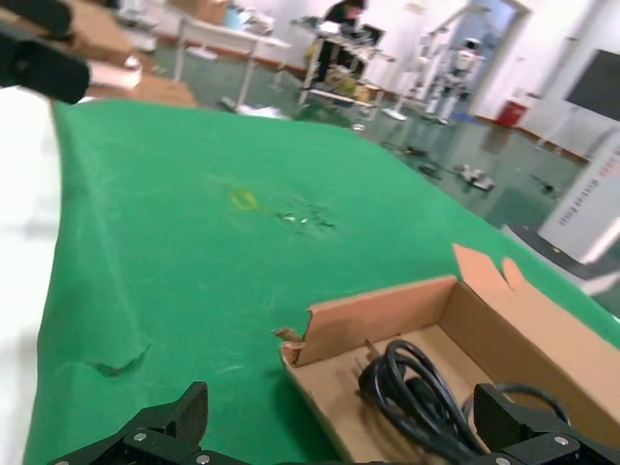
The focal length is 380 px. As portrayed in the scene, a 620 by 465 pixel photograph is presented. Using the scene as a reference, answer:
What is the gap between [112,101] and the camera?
580 mm

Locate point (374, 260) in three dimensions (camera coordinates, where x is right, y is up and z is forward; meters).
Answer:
(0.073, -0.030, 0.444)

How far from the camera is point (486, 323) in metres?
0.341

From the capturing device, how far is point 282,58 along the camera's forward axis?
482.1 cm

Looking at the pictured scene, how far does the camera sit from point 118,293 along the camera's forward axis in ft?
0.834

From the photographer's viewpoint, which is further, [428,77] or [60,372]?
[428,77]

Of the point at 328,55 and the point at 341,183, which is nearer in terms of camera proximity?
the point at 341,183

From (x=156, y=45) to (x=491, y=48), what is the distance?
15.709 ft

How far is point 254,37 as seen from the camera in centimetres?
258.9

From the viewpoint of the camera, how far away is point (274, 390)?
258 millimetres

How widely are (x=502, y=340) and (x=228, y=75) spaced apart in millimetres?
4696

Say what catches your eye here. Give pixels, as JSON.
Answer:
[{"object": "cable", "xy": [416, 387]}]

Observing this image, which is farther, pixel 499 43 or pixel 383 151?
pixel 499 43

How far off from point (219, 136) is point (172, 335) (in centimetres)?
41.0

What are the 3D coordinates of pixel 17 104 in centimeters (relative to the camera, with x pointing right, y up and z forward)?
(-38.0, 16.9, 48.5)

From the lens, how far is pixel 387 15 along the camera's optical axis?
4932 mm

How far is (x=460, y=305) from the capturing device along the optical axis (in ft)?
1.175

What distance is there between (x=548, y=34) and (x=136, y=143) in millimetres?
7052
